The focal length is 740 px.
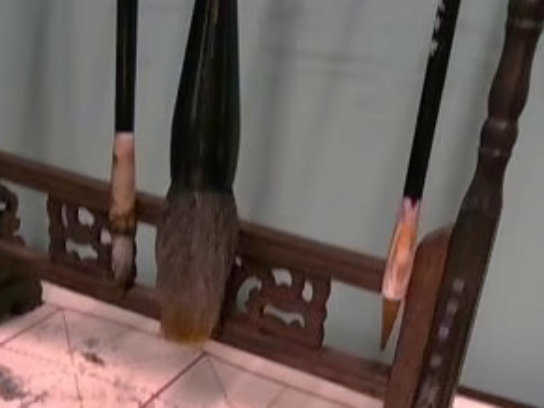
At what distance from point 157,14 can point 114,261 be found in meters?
0.145

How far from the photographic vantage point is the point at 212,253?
0.284 meters

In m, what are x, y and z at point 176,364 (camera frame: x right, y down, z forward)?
(-0.051, 0.085, 0.385)

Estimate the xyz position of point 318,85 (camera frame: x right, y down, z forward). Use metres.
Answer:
(0.024, -0.060, 0.389)

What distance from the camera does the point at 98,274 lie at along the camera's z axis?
1.118 feet

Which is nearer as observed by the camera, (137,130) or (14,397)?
(14,397)

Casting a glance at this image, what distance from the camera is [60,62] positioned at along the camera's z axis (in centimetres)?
43.5

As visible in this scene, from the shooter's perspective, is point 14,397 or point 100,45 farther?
point 100,45

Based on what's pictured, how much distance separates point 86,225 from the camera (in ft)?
1.101

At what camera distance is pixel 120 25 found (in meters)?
0.283

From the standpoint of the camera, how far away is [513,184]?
37.0 centimetres

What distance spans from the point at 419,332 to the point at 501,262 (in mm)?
134

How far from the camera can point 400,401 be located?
0.905 feet

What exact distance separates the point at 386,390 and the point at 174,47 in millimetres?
221

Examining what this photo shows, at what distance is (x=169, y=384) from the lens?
367mm

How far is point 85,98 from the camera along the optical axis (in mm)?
435

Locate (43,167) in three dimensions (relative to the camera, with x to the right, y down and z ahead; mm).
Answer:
(-101, -16, 335)

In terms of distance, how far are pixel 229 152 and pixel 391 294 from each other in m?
0.079

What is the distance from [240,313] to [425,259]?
3.47 inches

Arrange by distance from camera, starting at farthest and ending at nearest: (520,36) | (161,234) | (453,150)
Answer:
(453,150)
(161,234)
(520,36)

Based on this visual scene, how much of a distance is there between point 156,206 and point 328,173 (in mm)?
120

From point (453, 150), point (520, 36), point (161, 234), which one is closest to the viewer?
point (520, 36)

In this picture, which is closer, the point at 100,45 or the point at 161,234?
the point at 161,234
